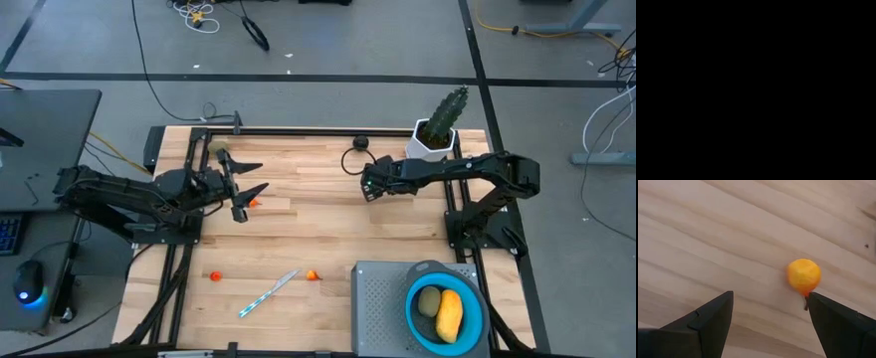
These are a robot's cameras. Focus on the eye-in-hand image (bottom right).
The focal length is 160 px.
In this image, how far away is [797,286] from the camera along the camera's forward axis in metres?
0.147

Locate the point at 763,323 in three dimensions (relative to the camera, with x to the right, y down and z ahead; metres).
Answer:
(0.006, 0.054, 0.157)

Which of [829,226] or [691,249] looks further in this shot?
[829,226]

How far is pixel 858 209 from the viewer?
182mm

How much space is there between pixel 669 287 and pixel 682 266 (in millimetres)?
23

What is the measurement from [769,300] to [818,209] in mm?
113

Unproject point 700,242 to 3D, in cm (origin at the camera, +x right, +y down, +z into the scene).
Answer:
(-5.5, -2.6, 15.7)

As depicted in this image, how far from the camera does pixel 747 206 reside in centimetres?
16.6

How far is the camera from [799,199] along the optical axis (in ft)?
0.570

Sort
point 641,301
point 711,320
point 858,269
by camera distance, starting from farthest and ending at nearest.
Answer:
point 858,269 > point 641,301 > point 711,320

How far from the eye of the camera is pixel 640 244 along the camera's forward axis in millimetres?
150

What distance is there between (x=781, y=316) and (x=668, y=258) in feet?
0.402

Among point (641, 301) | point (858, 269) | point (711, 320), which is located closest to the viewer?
point (711, 320)

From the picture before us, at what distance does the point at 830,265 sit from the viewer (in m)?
0.171

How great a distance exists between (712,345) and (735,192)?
0.486 ft

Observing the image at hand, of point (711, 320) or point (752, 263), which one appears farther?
point (752, 263)

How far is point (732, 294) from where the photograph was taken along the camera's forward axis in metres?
0.108

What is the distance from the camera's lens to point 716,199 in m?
0.162

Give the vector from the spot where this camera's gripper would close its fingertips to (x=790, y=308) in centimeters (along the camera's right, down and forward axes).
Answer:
(2.2, 2.1, 5.2)

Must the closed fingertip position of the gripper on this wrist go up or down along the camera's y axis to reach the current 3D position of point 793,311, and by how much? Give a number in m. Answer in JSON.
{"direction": "down", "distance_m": 0.024}

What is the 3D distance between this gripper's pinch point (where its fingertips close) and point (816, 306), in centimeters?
2.8

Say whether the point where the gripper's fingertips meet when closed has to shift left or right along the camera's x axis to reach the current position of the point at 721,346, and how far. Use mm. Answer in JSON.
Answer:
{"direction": "left", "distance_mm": 31}

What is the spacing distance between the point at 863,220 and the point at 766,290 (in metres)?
0.138

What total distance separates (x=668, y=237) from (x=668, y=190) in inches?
1.90

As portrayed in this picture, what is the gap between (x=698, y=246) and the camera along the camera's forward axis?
15.6cm

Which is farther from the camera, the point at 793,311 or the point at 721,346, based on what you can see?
the point at 793,311

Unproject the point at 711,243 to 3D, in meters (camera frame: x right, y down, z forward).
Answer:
(-0.044, -0.026, 0.158)
